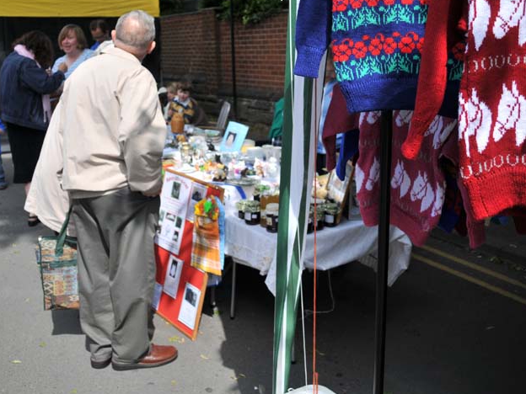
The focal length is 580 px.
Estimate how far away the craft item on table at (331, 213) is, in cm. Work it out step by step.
Edge pixels: (328, 200), (328, 226)
Physical span ~ 16.9 cm
Span in pixels = 226 - 200 = 26 px
Depth = focal length * physical span / span in pixels = 580 * 16.9 / 26 = 377.0 cm
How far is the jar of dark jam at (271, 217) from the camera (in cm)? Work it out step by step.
Edge pixels: (272, 202), (271, 232)
Physical span ~ 19.2 cm
Span in pixels = sqrt((272 - 271)**2 + (232 - 202)**2) = 30 px
Depth = focal length * physical span / span in pixels = 580 * 19.2 / 30 = 371.2 cm
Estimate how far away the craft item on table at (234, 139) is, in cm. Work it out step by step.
Edge pixels: (240, 123), (227, 153)
Physical span ~ 32.9 cm
Span in pixels = sqrt((240 - 227)**2 + (153 - 123)**2) = 33 px
Depth = focal length * physical span / span in pixels = 580 * 32.9 / 33 = 578.2 cm
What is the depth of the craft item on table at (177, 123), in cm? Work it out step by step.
Edge pixels: (178, 112), (176, 135)
Physical span ~ 25.9 cm
Span in pixels = sqrt((178 - 176)**2 + (135 - 112)**2) = 23 px
Depth = focal length * physical span / span in pixels = 580 * 25.9 / 23 = 653.1 cm
